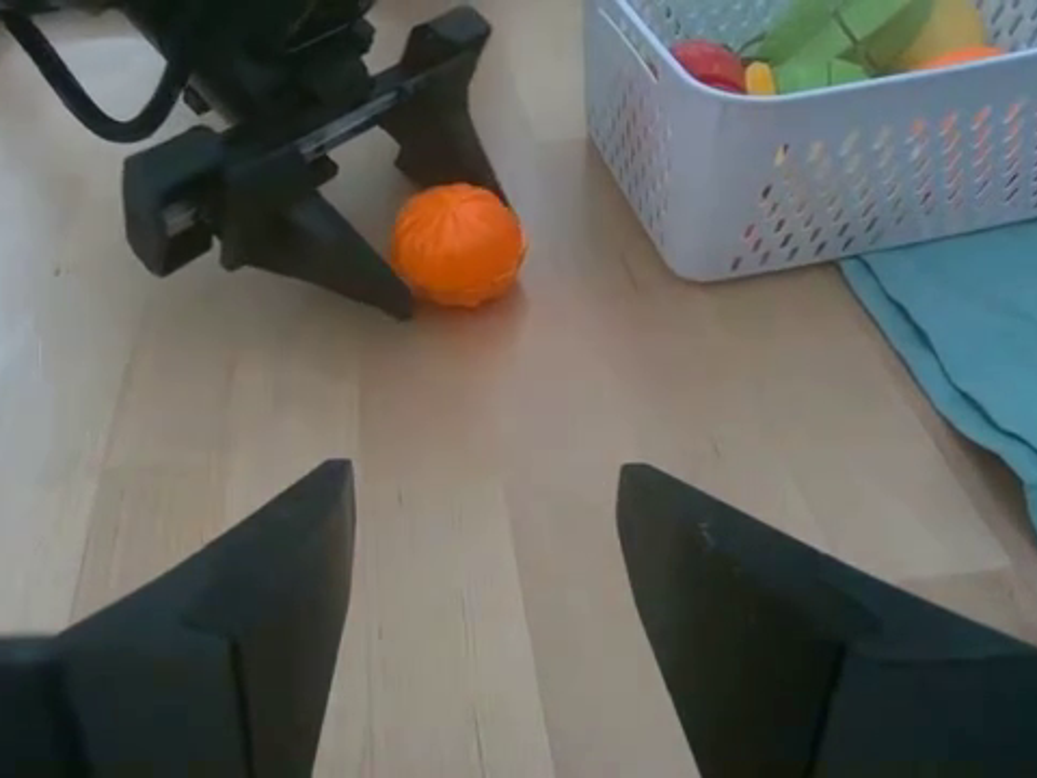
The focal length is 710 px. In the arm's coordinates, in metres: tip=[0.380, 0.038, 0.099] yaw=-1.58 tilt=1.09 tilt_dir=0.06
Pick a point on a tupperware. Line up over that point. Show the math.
Tupperware: at (819, 161)
Spot straight below the gripper: (514, 717)
Offset right in the image ≈ 0.113 m
Offset up in the image ≈ 0.148 m
Image right, in the arm's axes = (cos(yaw), sin(yaw)) = (cos(-1.58), sin(-1.58)) = (-0.009, -1.000)
Image up, in the arm's axes = (-sin(yaw), cos(yaw)) = (1.000, -0.009)
Move = offset right × image right + offset up × image up = 0.113 × (-0.009, -1.000) + 0.148 × (1.000, -0.009) = (0.147, -0.114) m
New position = tip + move = (0.380, 0.038) + (0.147, -0.114) = (0.527, -0.076) m
Distance to move = √(0.147² + (-0.114)²) = 0.186 m
Already lined up (within 0.02 m)? 0.186 ≥ 0.02, so no
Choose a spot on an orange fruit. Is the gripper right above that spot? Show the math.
Orange fruit: at (456, 243)
Spot straight below the gripper: (514, 717)
Offset right in the image ≈ -0.009 m
Offset up in the image ≈ 0.155 m
Image right, in the arm's axes = (cos(yaw), sin(yaw)) = (cos(-1.58), sin(-1.58)) = (-0.009, -1.000)
Image up, in the arm's axes = (-sin(yaw), cos(yaw)) = (1.000, -0.009)
Move = offset right × image right + offset up × image up = -0.009 × (-0.009, -1.000) + 0.155 × (1.000, -0.009) = (0.155, 0.008) m
New position = tip + move = (0.380, 0.038) + (0.155, 0.008) = (0.535, 0.046) m
Distance to move = √(0.155² + 0.008²) = 0.155 m
Lined up (within 0.02 m)? 0.155 ≥ 0.02, so no
